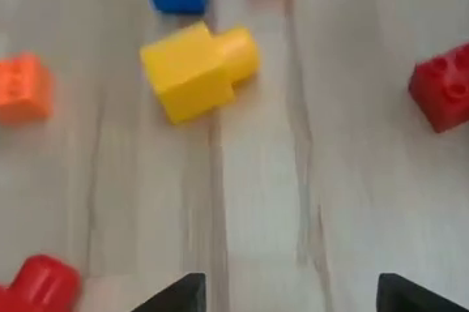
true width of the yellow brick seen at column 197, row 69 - 0.059 m
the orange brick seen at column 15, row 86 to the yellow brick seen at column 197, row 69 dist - 0.110 m
